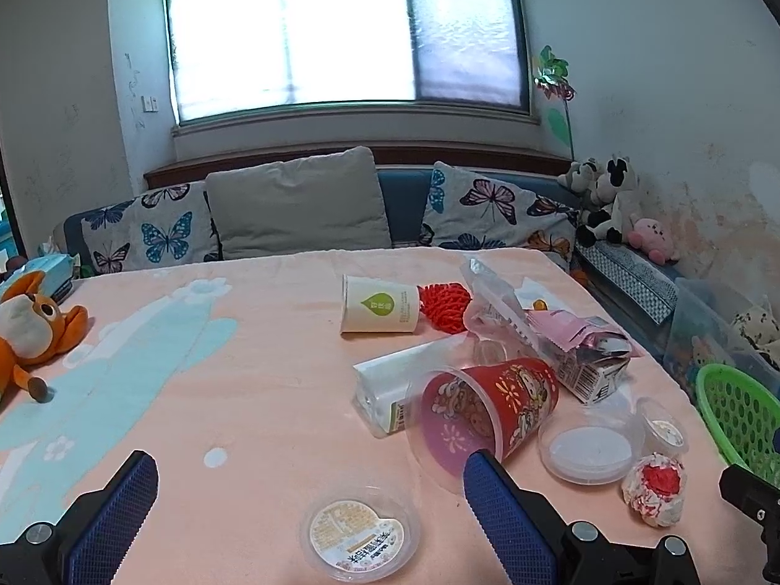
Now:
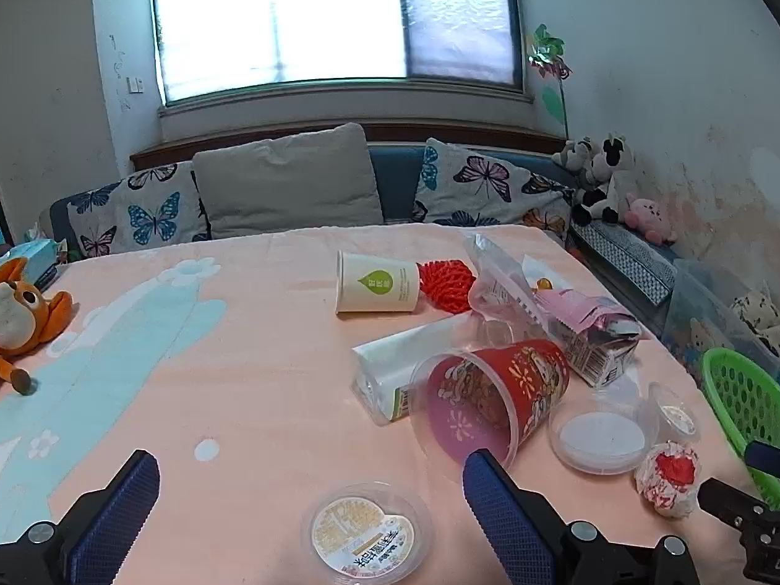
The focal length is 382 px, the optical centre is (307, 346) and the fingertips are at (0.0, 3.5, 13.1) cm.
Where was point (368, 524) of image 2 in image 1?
[362, 526]
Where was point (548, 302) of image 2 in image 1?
[538, 322]
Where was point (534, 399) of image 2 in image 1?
[520, 413]
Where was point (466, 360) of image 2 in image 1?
[457, 377]
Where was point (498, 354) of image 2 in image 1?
[487, 371]
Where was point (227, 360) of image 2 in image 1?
[236, 375]
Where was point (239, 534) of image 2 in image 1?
[242, 533]
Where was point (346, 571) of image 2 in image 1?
[339, 566]
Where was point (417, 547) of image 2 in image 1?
[406, 546]
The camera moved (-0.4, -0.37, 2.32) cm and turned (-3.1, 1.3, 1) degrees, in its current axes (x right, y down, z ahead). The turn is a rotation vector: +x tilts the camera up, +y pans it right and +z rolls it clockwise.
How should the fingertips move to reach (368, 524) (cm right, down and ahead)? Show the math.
Match in image 1: (362, 526)
Lens distortion: large, but it has little effect on this depth
Without the rotation = (362, 526) rotated by (3.1, -1.3, -1) degrees = (355, 500)
Parallax in y = 500 − 524 = -24 px
Pixels from centre = 500 − 346 = 154 px
Depth = (focal length × move down − pixels from centre × move ahead) ÷ parallax = (382 × (-0.37) − 154 × 2.32) ÷ (-24) = (-141.34 − 357.28) ÷ (-24) = -498.62 ÷ (-24) = 20.8 cm
Right of the camera ≈ 3.6 cm
Down from the camera ≈ 10.6 cm
Offset = (right, down, depth) − fingertips = (3.6, 10.6, 20.8) − (0.0, 3.5, 13.1) = (3.6, 7.1, 7.7) cm
Would closing now pinch that exact spot? no
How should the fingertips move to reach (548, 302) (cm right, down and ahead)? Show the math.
Match in image 1: (538, 322)
Lens distortion: too large to triangulate
Depth by eye ≈ 27.0 cm
Right of the camera ≈ 20.0 cm
Down from the camera ≈ -3.7 cm
Offset = (right, down, depth) − fingertips = (20.0, -3.7, 27.0) − (0.0, 3.5, 13.1) = (20.0, -7.2, 13.9) cm
Would closing now pinch that exact spot? no
